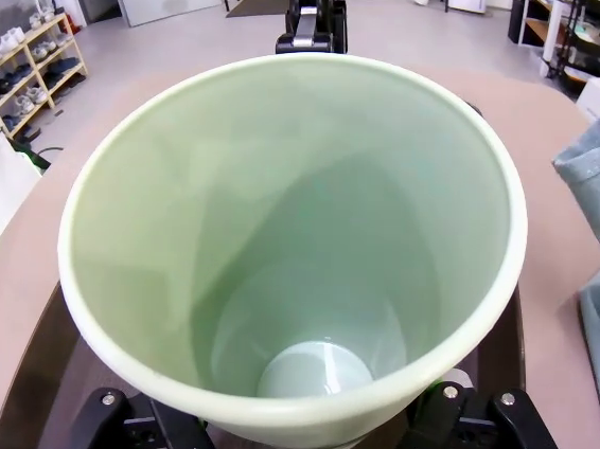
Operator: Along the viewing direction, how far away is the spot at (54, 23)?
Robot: 2198 mm
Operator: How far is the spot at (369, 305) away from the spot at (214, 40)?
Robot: 3013 mm
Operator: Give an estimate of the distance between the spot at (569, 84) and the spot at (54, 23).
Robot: 3633 mm
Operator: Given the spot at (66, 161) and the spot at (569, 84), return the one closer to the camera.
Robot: the spot at (66, 161)
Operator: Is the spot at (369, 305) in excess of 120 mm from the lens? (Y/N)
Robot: Y
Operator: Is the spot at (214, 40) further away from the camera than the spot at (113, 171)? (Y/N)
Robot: Y
